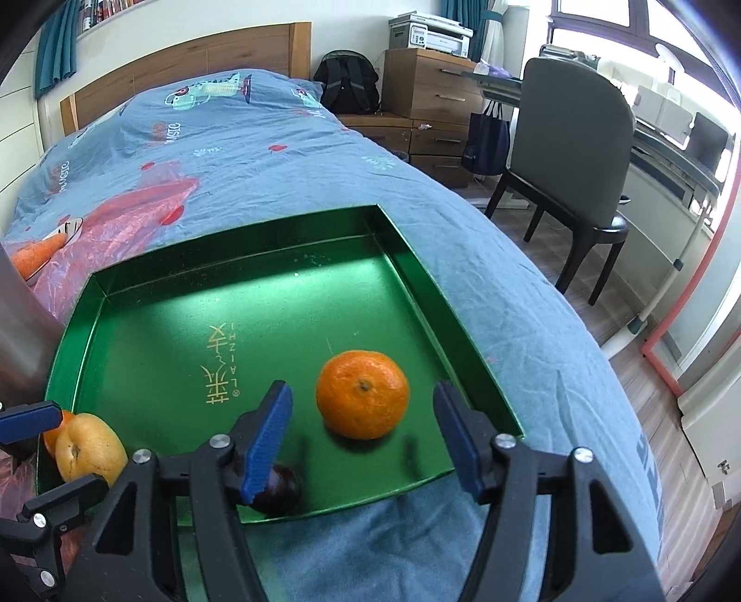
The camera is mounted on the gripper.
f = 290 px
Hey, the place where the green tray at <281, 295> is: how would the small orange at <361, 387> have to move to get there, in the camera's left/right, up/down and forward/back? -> Left 60 mm, then up 46 mm, then forward 86 mm.
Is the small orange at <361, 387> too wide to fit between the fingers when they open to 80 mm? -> No.
